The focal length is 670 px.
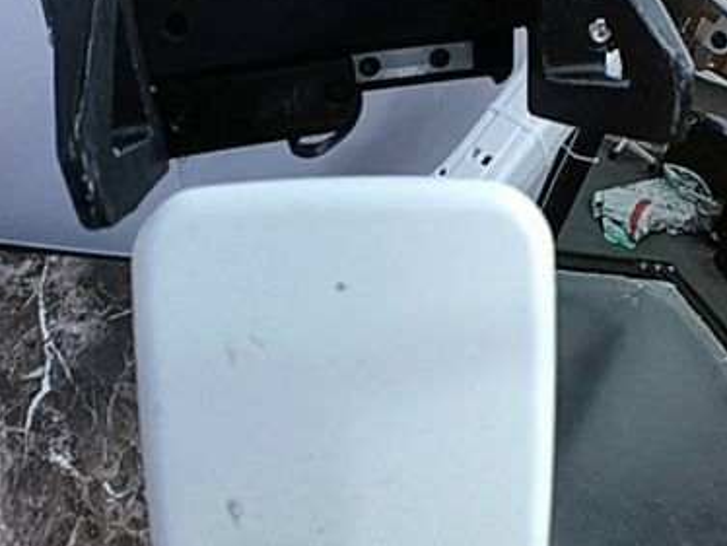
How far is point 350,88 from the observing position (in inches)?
6.50

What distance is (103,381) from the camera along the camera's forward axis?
463mm

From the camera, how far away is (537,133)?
1.427 ft

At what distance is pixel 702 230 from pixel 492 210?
3.522m

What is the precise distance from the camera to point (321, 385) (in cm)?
7.9

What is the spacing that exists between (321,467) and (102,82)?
7.0 cm

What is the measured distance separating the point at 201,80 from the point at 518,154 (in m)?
0.313

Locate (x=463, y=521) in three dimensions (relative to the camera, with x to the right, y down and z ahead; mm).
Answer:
(13, 32, 81)

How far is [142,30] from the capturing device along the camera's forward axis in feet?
0.501

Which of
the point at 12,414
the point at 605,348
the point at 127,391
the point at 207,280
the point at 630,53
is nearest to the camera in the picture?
the point at 207,280

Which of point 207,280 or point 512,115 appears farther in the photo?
point 512,115

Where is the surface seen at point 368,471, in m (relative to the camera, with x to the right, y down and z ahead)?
(0.001, 0.024, 0.080)

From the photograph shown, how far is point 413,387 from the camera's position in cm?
8.0

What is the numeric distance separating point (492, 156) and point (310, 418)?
1.263 ft

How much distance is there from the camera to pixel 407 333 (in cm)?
7.9

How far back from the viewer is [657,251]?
9.286 feet

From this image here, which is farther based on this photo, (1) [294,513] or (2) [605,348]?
(2) [605,348]

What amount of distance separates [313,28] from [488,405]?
115mm

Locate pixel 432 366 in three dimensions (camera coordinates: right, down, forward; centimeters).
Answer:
(0.8, 1.1, 8.0)

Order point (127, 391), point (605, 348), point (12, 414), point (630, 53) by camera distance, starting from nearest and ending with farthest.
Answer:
point (630, 53) → point (12, 414) → point (127, 391) → point (605, 348)

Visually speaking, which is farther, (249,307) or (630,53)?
(630,53)

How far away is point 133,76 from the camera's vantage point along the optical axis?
5.21 inches
